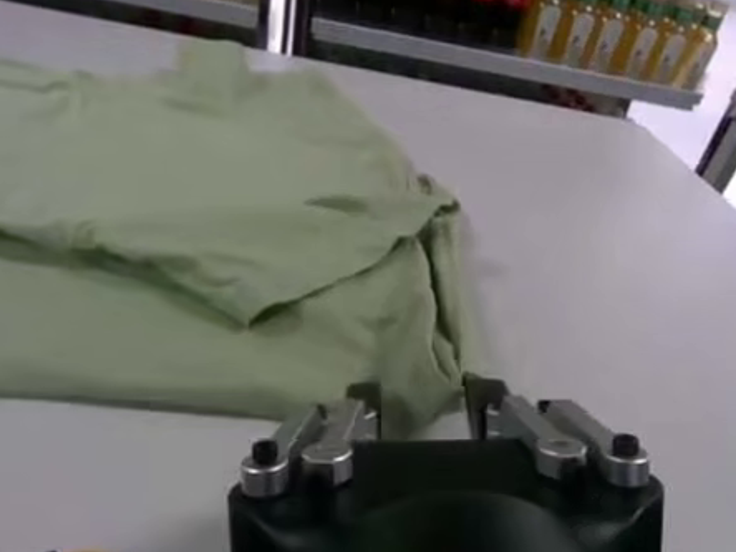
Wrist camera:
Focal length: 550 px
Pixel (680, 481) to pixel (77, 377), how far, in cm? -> 27.1 cm
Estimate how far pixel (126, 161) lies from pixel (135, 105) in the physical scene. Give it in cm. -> 8.8 cm
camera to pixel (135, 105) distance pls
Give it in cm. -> 44.8 cm
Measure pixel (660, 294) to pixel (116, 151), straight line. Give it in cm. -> 39.4 cm
